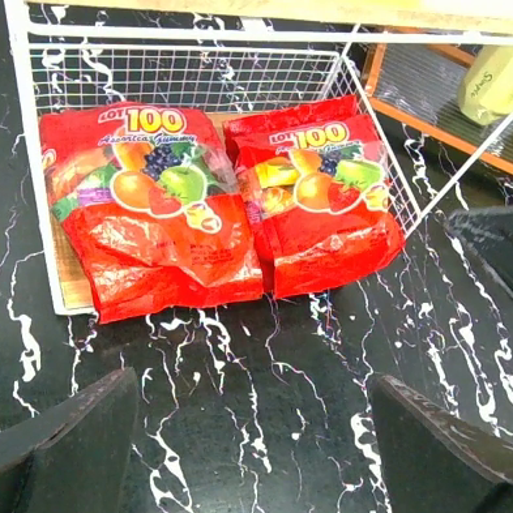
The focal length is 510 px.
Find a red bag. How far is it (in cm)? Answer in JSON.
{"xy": [148, 205], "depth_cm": 37.1}
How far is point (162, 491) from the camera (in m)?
0.36
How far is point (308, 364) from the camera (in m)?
0.43
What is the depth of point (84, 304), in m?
0.39
